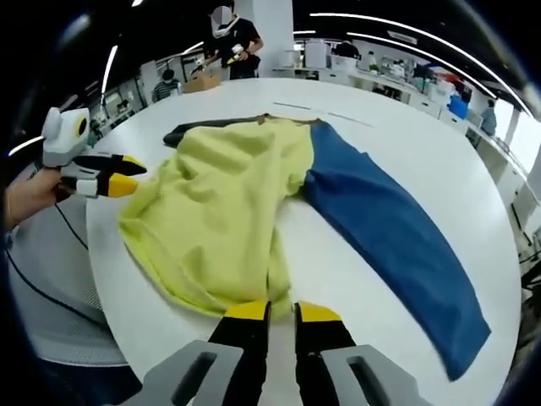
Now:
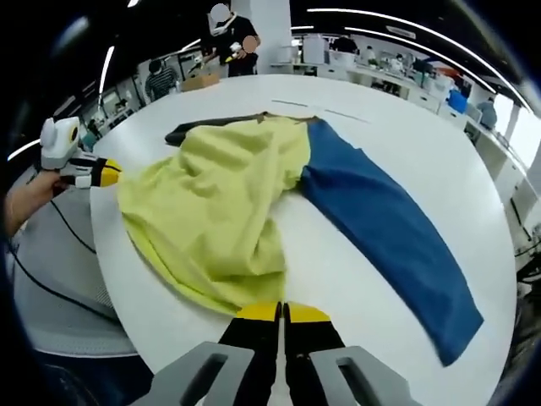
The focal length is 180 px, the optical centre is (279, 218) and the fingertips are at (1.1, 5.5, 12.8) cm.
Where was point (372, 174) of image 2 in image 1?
[378, 179]
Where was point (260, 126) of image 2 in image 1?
[261, 127]
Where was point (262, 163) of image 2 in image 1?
[262, 166]
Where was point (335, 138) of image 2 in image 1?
[339, 141]
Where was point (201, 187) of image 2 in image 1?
[197, 191]
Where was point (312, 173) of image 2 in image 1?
[316, 178]
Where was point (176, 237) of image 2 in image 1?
[169, 243]
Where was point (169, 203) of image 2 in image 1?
[163, 207]
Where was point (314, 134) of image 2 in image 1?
[318, 136]
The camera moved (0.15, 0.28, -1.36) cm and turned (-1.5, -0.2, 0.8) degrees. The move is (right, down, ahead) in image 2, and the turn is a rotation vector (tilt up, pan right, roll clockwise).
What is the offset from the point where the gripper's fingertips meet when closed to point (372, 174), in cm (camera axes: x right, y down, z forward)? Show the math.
Match in image 1: (378, 179)
Lens distortion: too large to triangulate
Depth: about 21.5 cm
Right of the camera: about 12.6 cm
Down from the camera: about -5.9 cm
Offset = (right, down, depth) - fingertips = (12.6, -5.9, 21.5) - (1.1, 5.5, 12.8) = (11.5, -11.4, 8.7) cm
If I closed now, would that point be between the fingertips? no
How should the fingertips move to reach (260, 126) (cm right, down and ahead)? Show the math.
Match in image 1: (261, 127)
Lens distortion: small
With the camera's turn undone = (261, 127) rotated by (1.5, 0.2, -0.8) degrees = (260, 121)
Disparity in y = 121 - 126 = -5 px, too small to triangulate
Depth: about 24.6 cm
Right of the camera: about -2.8 cm
Down from the camera: about -13.9 cm
Offset = (right, down, depth) - fingertips = (-2.8, -13.9, 24.6) - (1.1, 5.5, 12.8) = (-3.9, -19.4, 11.8) cm
If I closed now, would that point be between the fingertips? no
